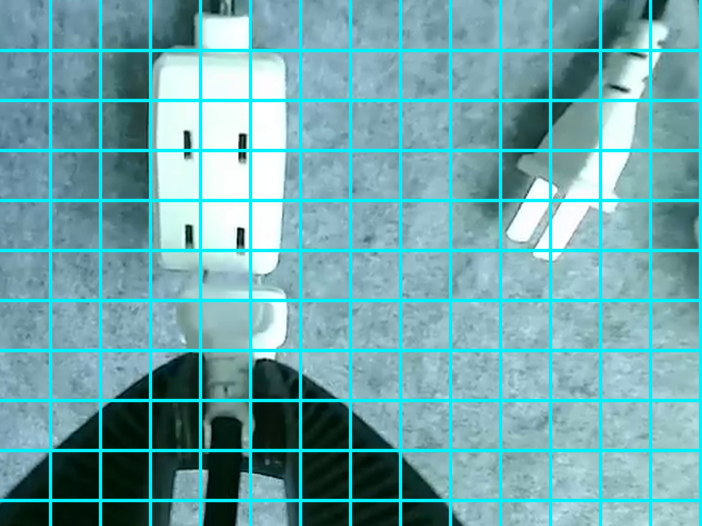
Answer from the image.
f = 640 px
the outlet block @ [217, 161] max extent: 56 millimetres
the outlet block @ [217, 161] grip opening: 30 millimetres
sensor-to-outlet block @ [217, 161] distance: 140 millimetres
